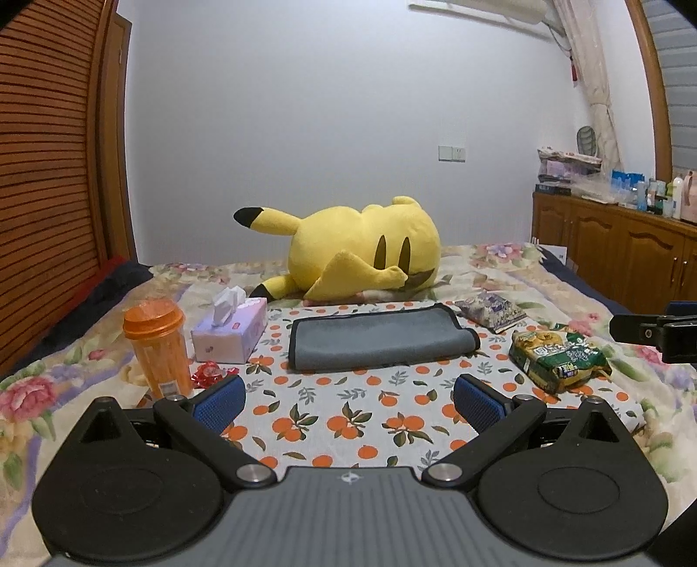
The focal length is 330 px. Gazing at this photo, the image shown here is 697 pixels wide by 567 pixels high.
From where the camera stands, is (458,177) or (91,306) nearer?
(91,306)

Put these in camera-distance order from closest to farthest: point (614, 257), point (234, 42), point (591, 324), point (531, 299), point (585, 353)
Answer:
point (585, 353) → point (591, 324) → point (531, 299) → point (614, 257) → point (234, 42)

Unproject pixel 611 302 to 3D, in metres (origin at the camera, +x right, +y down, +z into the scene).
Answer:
(0.745, 0.001, 0.710)

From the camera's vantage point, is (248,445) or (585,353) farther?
(585,353)

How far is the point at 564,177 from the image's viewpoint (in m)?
1.489

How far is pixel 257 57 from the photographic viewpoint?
4.580 feet

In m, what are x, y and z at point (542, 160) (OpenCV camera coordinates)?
(1.222, -0.911, 1.673)

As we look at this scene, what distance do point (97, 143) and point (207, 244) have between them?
1125mm

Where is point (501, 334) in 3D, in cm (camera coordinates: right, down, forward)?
(27.7, 5.9, 55.4)

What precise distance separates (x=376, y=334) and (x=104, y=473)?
506 mm

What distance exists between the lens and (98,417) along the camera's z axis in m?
0.071

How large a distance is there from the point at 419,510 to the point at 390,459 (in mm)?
282

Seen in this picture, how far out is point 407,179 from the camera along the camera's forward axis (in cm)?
173.4

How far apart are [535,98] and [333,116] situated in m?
1.334

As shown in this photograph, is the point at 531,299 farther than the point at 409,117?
No

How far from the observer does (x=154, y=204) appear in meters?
1.644

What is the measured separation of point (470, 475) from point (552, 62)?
8.437ft

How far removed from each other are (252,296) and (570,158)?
5.999ft

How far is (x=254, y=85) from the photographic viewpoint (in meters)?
1.461

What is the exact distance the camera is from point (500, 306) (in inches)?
23.75

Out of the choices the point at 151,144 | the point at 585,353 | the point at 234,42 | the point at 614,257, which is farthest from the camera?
the point at 151,144

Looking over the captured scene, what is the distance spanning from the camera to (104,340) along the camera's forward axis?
1.692ft

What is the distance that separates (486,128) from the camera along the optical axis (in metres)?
1.635
